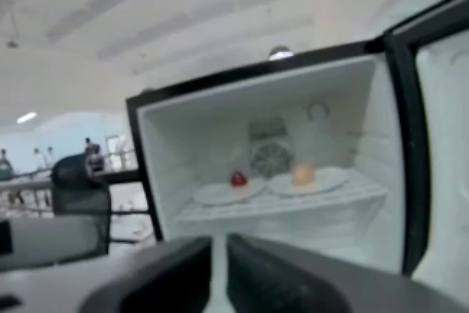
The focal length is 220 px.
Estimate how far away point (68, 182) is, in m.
0.927
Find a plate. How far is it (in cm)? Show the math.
Pixel: (217, 195)
Endpoints: (194, 197), (262, 188)
Size in pixels = √((262 - 194)² + (197 - 188)²) = 69 px
Real size ≈ 13.8 cm
Depth = focal length · real size / size in pixels = 220 · 13.8 / 69 = 44.0 cm
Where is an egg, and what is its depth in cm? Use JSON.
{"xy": [303, 173], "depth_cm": 38.3}
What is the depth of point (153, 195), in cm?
34.2
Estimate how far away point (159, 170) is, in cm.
35.4
